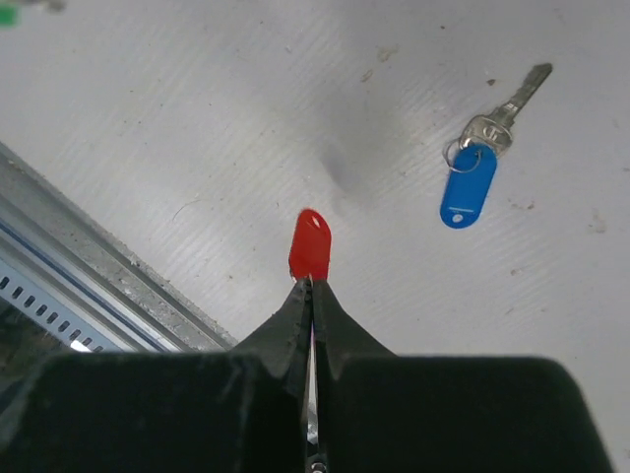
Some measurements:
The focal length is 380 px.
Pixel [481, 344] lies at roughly 262 millimetres from the camera.
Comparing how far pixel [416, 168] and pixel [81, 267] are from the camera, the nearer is pixel [416, 168].
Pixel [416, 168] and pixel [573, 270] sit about 115 millimetres from each other.
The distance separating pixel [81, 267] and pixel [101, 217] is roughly 51 millimetres.
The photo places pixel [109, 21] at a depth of 195 millimetres.
